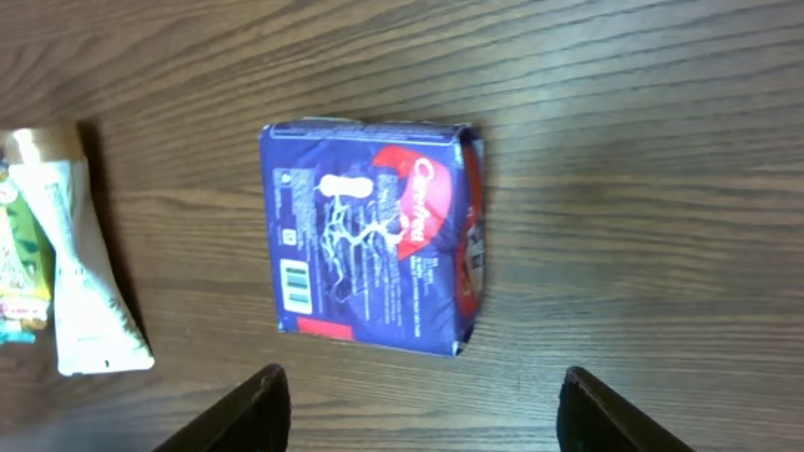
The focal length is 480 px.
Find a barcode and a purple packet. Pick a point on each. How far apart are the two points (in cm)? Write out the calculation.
Barcode: pixel (296, 272), depth ~ 27.8 cm
Purple packet: pixel (374, 207), depth ~ 25.0 cm
Gap across the image ~ 6.1 cm
Depth gap = 27.8 - 25.0 = 2.8 cm
Total distance = sqrt(gap across the image**2 + depth gap**2) = sqrt(6.1**2 + 2.8**2) = 6.7 cm
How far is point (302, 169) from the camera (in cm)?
26.1
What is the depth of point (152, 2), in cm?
33.3
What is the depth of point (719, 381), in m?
0.27
